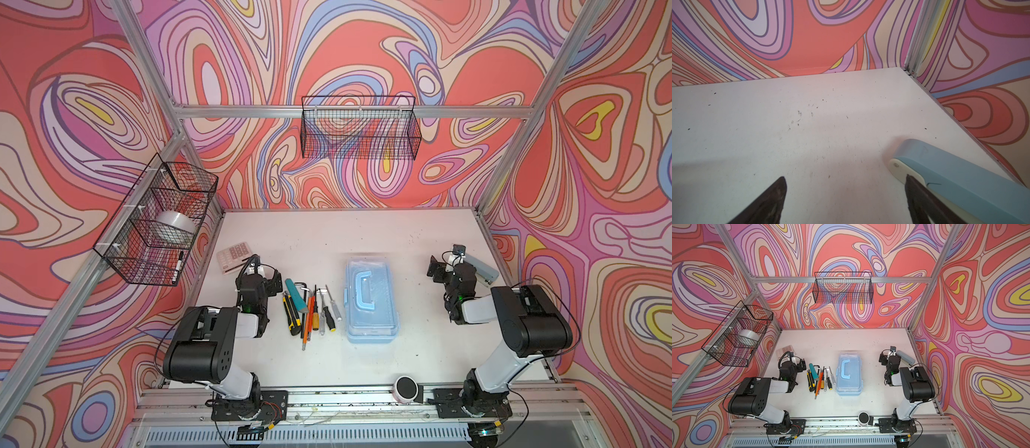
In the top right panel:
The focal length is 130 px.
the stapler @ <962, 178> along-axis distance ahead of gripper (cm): 1.7
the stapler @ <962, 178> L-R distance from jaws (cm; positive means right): 11.5
